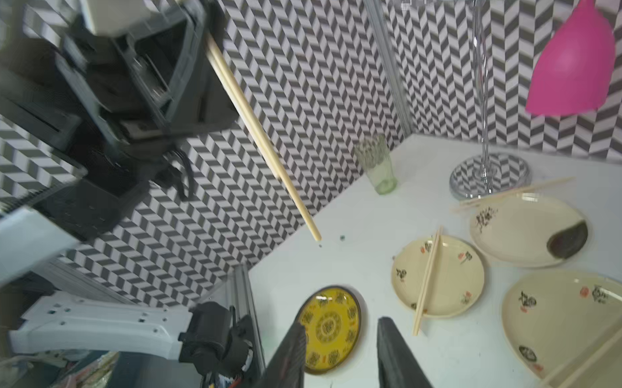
How far off is pixel (302,145) from whoever took this picture in inches?
27.0 inches.
What's the as-the-crow-flies distance from pixel (314,317) to pixel (344,177) in inches?
17.9 inches.
depth from camera for pixel (122,78)
Answer in inches.
6.8 inches.
need distance pixel (506,158) to pixel (122,78)
Answer in inches.
26.0 inches.
From the camera's point of view, is pixel (314,317) or pixel (468,148) farther away?
Pixel (468,148).
